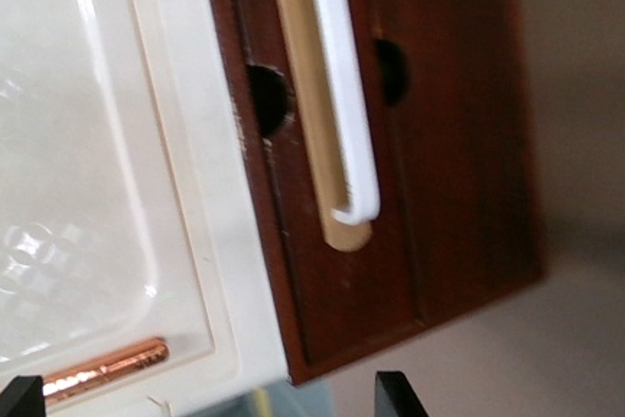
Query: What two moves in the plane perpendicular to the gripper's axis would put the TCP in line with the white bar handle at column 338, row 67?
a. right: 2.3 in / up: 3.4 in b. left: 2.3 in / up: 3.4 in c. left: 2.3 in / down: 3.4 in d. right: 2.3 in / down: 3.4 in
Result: a
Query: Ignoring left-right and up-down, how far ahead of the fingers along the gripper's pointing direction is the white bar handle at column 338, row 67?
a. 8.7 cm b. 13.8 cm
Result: b
